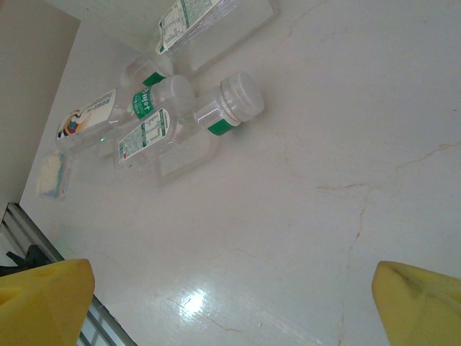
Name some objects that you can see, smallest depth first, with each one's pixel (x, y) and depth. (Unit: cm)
1. clear plastic bottle: [174, 140], 25.4 cm
2. clear plastic bottle: [193, 34], 27.2 cm
3. clear plastic bottle: [96, 122], 32.2 cm
4. small clear plastic bag: [54, 171], 51.5 cm

